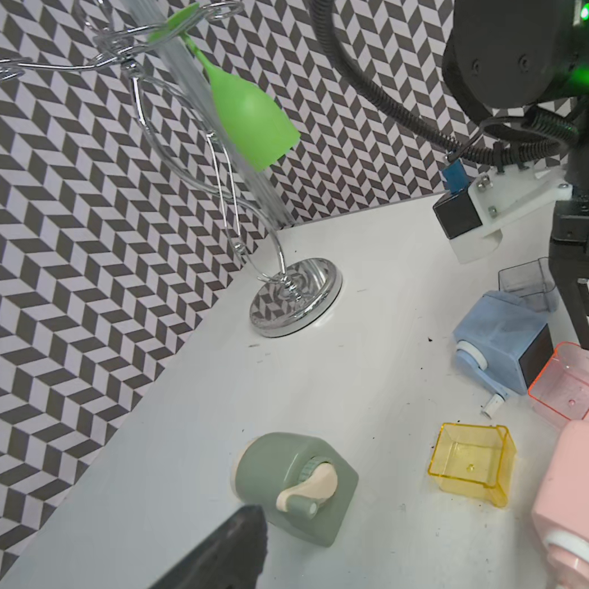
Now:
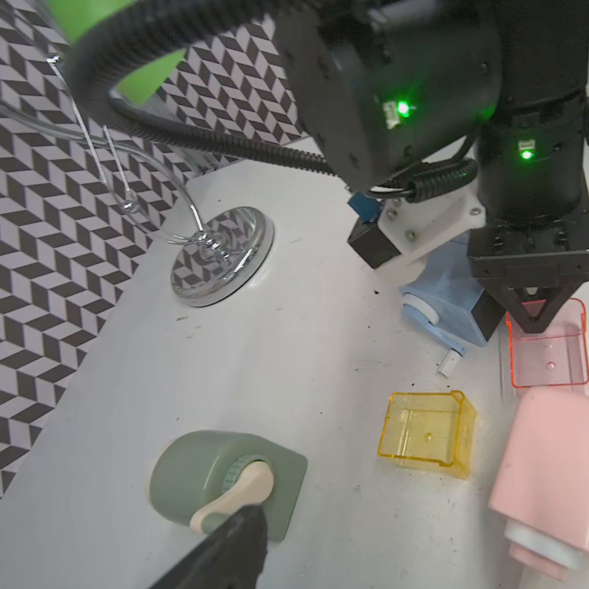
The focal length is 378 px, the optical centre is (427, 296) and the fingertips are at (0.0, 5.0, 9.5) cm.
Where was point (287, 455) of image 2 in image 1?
[345, 466]
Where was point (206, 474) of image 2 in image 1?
[287, 466]
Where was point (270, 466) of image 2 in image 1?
[335, 470]
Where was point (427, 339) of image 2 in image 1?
[474, 383]
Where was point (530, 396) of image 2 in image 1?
[570, 426]
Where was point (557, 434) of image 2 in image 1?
out of view
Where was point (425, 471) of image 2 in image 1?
[466, 497]
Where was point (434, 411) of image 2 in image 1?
[476, 446]
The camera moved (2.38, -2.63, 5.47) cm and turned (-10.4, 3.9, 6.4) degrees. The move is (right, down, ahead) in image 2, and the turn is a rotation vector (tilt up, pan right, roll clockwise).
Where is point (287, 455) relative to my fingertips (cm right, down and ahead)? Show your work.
In image 1: (345, 466)
Lens distortion: small
Corrected for the turn = (345, 466) rotated by (10.4, -3.9, -6.4) degrees = (339, 400)
Disparity in y = 400 - 455 = -55 px
Pixels from centre = 400 - 296 = 104 px
Depth = (focal length * move down - pixels from centre * move ahead) / disparity = (378 * (-2.63) - 104 * 5.47) / (-55) = (-994.14 - 568.88) / (-55) = -1563.02 / (-55) = 28.4 cm
Right of the camera: about -10.7 cm
Down from the camera: about 11.2 cm
From the fingertips = (right, down, depth) - fingertips = (-10.7, 11.2, 28.4) - (0.0, 5.0, 9.5) = (-10.7, 6.2, 18.9) cm
Between the fingers? no
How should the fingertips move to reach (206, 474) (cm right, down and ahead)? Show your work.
In image 1: (287, 466)
Lens distortion: small
Corrected for the turn = (287, 466) rotated by (10.4, -3.9, -6.4) degrees = (283, 407)
Disparity in x = 283 - 206 = 77 px
Pixels from centre = 283 - 427 = -144 px
Depth = (focal length * move right - pixels from centre * move ahead) / disparity = (378 * 2.38 - (-144) * 5.47) / 77 = (899.64 - (-787.68)) / 77 = 1687.32 / 77 = 21.9 cm
Right of the camera: about -13.0 cm
Down from the camera: about 9.6 cm
From the fingertips = (right, down, depth) - fingertips = (-13.0, 9.6, 21.9) - (0.0, 5.0, 9.5) = (-13.0, 4.6, 12.4) cm
Between the fingers? no
